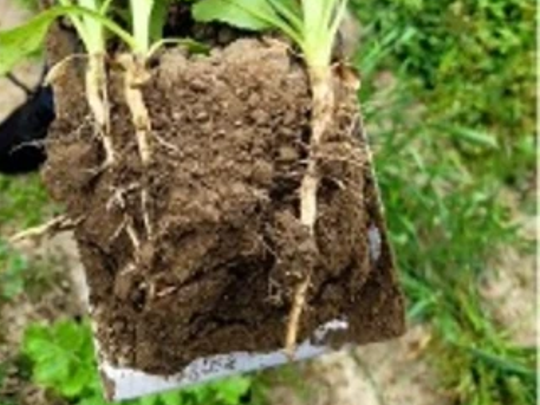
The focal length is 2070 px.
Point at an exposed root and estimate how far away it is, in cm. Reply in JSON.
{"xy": [313, 186], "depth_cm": 110.0}
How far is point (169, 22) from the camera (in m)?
1.185
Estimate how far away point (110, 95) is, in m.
1.118
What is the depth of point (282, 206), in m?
1.102
